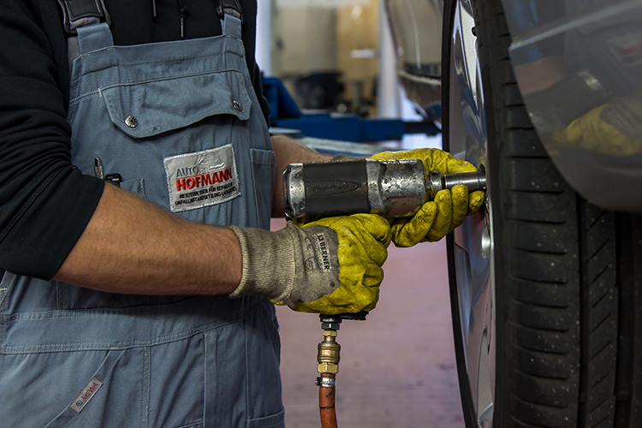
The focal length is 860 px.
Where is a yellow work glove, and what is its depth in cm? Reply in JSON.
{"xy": [317, 264], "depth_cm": 110.4}
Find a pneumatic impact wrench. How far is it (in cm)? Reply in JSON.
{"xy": [365, 187], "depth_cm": 112.3}
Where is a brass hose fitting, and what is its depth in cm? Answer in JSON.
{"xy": [328, 353], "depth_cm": 116.3}
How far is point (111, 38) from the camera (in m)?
1.087
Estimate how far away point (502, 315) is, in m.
0.958
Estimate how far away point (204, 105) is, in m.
1.150
